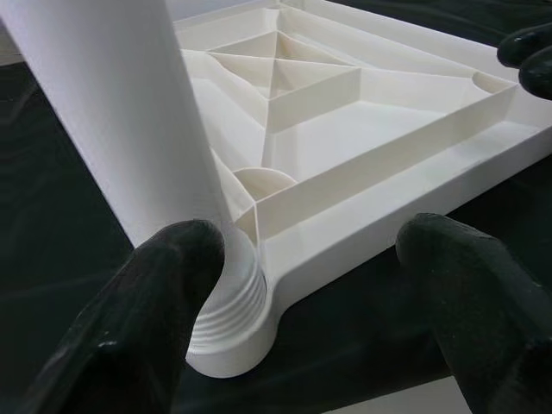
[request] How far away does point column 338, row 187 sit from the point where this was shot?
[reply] I'd say 0.194 meters.
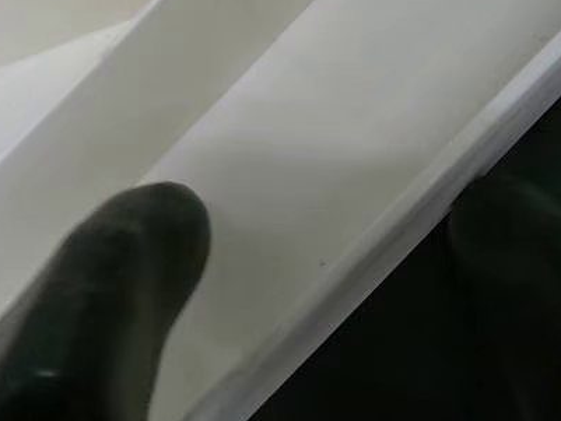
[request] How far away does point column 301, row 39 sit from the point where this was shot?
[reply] I'd say 0.142 meters.
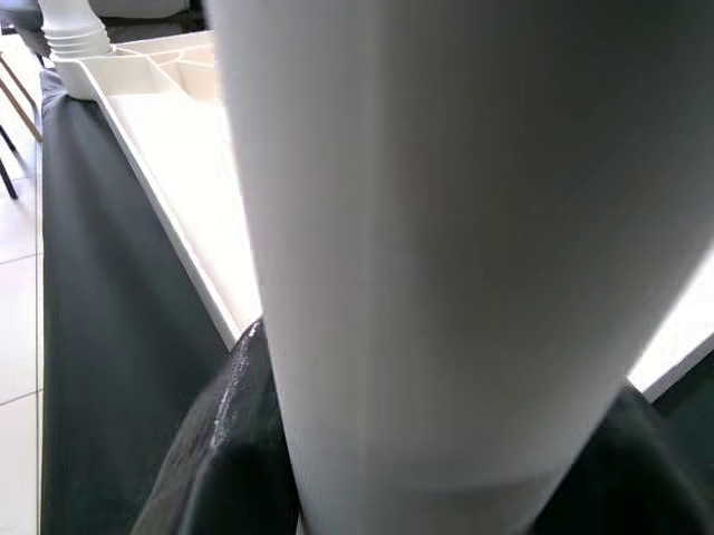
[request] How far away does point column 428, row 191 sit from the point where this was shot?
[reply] I'd say 0.045 meters.
